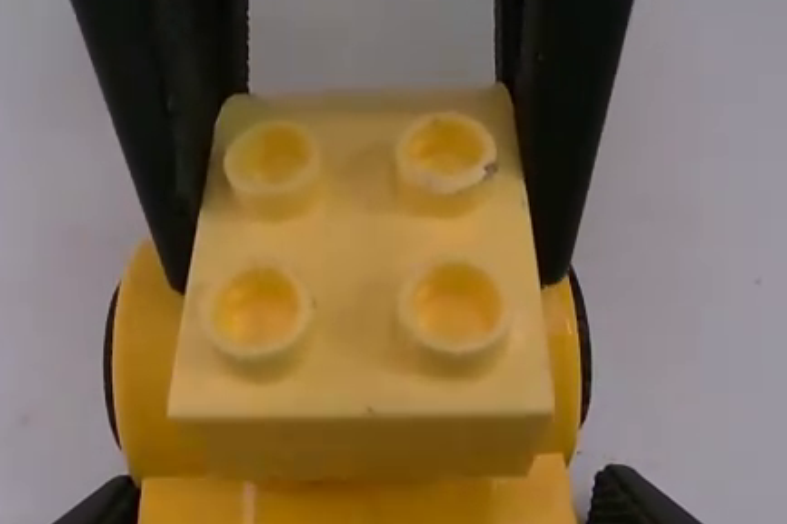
<question>Width across the yellow block at (x=361, y=334), please.
[a] 1.3 in [b] 2.1 in [c] 0.8 in</question>
<answer>a</answer>
